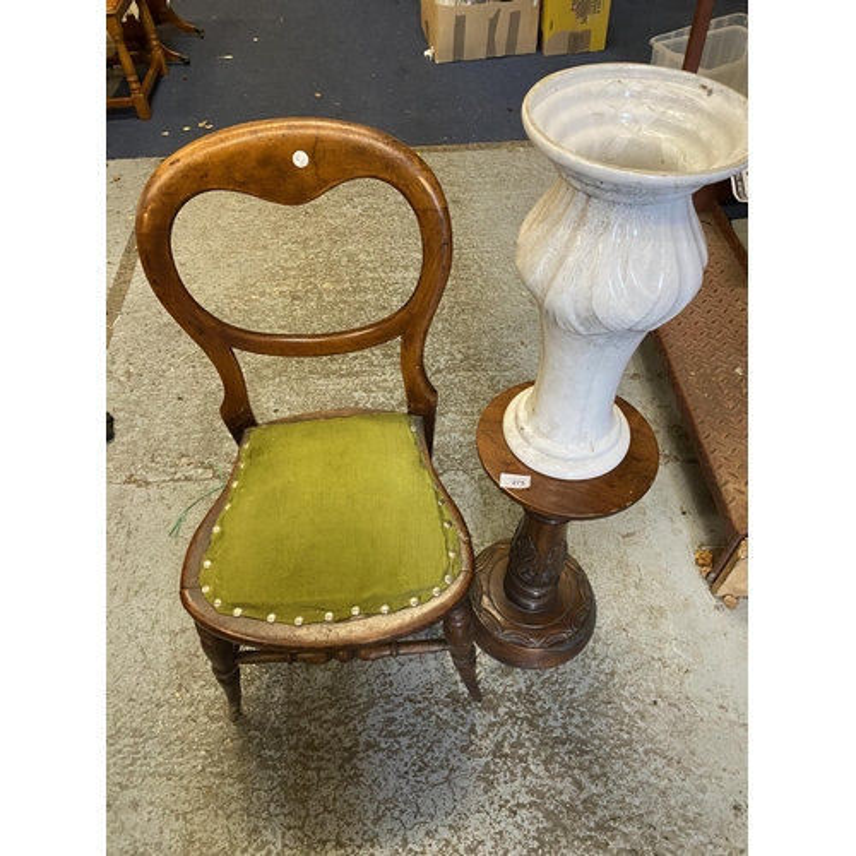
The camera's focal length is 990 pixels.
- How broad is the chair backrest in m? A rough figure will do.
- 0.4 m
- Judging by the image, how wide do you think the green upholstered seat is in m? A rough figure will do.
- 0.3 m
- How long is the wooden plant stand in m? A rough figure will do.
- 0.5 m
- Does the white plastic container or the wooden plant stand sit farther from the camera?
- The white plastic container
- What's the camera depth reading for the chair backrest in m? A rough figure will do.
- 1.3 m
